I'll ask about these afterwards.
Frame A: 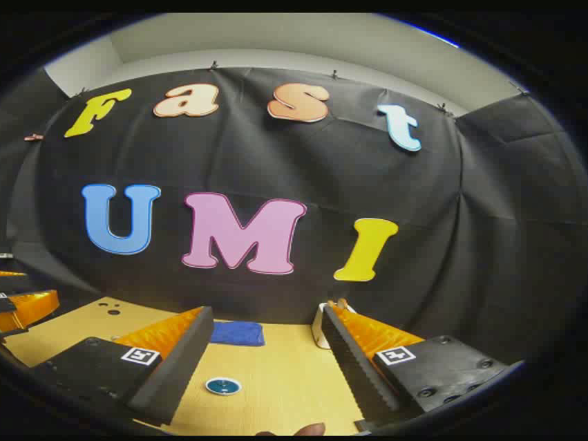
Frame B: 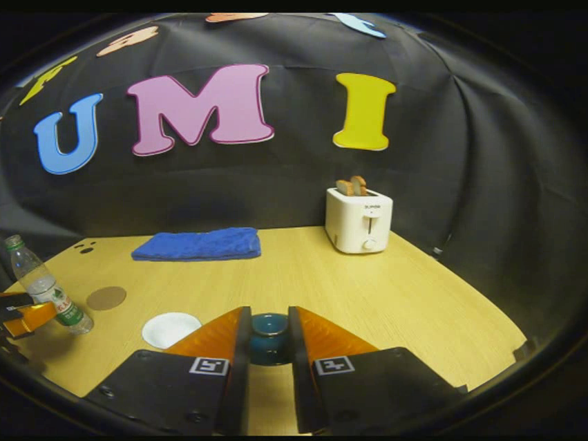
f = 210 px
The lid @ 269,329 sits 4.4in from the camera.
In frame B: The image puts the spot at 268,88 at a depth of 14.8in.
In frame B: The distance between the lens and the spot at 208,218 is 21.6in.
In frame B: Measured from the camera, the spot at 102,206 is 18.2in away.
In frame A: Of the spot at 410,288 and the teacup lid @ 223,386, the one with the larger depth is the spot at 410,288.
